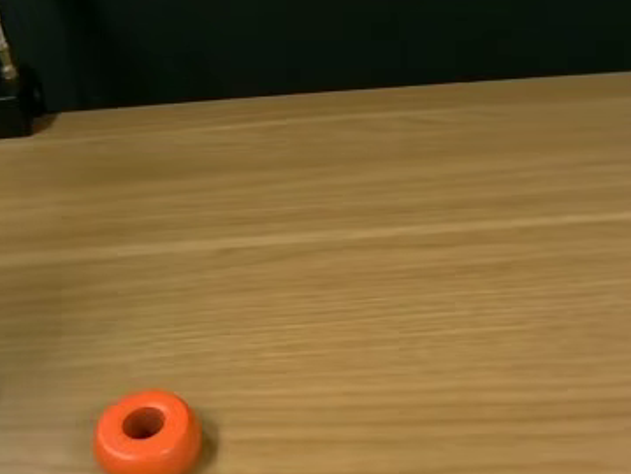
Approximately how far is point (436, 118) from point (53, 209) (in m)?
0.302

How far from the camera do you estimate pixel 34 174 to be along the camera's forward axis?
0.509m

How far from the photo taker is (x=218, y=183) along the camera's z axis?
0.482 meters

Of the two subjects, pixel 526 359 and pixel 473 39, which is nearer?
pixel 526 359

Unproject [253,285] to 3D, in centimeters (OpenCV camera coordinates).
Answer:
(-3.5, 2.7, 38.0)

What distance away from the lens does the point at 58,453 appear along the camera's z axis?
28.1 cm

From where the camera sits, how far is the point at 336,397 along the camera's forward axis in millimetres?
306

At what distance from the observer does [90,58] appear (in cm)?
69.2

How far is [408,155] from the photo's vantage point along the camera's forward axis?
507 millimetres

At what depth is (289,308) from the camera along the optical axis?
0.361 metres

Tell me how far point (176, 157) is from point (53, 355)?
0.223 meters

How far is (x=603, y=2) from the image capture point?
66.2cm

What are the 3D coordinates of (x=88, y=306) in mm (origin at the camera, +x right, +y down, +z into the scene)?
(-125, 38, 369)

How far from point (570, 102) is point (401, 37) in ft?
0.600

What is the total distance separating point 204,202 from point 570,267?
9.12 inches

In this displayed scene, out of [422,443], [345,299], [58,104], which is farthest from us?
[58,104]

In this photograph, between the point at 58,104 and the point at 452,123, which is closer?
the point at 452,123

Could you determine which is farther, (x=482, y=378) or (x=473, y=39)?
(x=473, y=39)

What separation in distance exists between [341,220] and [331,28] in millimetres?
309

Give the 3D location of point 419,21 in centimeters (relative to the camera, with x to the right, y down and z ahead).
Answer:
(9.7, -20.3, 67.3)

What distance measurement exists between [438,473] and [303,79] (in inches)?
19.88

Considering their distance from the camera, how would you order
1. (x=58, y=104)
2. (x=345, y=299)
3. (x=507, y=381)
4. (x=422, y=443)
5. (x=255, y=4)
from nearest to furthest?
(x=422, y=443)
(x=507, y=381)
(x=345, y=299)
(x=255, y=4)
(x=58, y=104)

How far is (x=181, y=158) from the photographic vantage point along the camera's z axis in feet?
1.699
